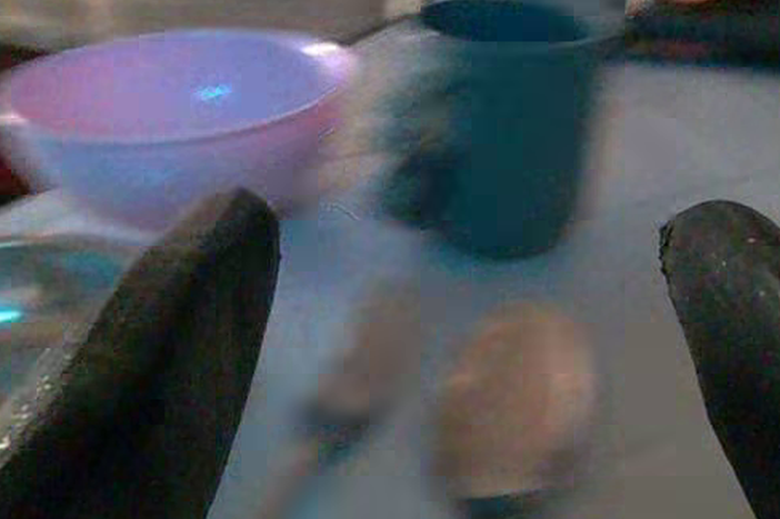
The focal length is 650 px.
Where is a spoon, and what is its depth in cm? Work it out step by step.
Position in the image: (518, 395)
Endpoints: (435, 440), (584, 440)
Apparent size = 584 - 435 = 149 px
Physical size ≈ 4.3 cm
Depth = focal length * physical size / apparent size = 650 * 4.3 / 149 = 18.8 cm
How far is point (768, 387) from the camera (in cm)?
7.3
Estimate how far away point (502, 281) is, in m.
0.25
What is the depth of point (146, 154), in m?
0.21
